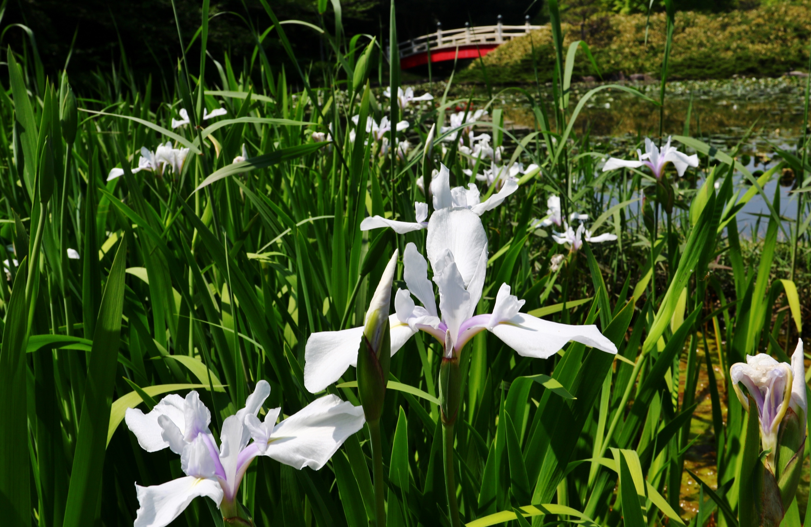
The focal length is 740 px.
I need the width of the green flower bud near [376, 347].

1.7 cm

real length of the green flower bud near [376, 347]?

10.0 cm

